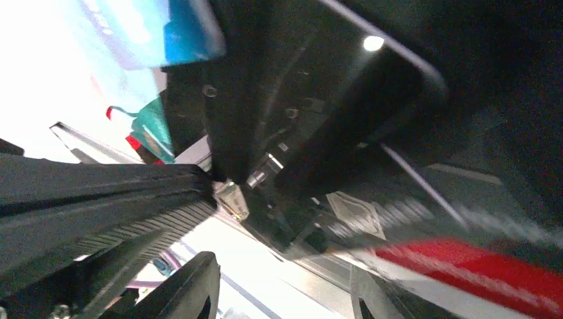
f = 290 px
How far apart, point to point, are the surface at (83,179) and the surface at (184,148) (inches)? Around 1.3 inches.
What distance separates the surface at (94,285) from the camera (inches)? 3.8 inches from the camera.
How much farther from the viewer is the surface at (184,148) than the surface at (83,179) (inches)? That's about 1.0 inches.
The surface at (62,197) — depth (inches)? 2.8 inches from the camera.
